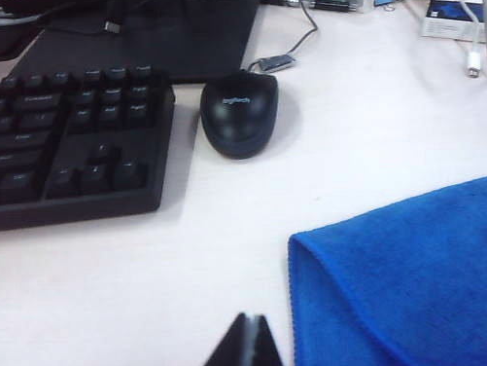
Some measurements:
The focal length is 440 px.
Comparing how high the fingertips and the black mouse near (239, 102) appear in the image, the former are lower.
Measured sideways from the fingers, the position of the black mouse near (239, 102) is 34 mm to the left.
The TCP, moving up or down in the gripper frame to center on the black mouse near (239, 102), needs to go 55 mm down.
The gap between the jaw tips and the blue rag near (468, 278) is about 167 mm.
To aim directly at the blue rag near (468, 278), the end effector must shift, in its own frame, down.
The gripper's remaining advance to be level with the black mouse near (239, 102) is 240 mm.
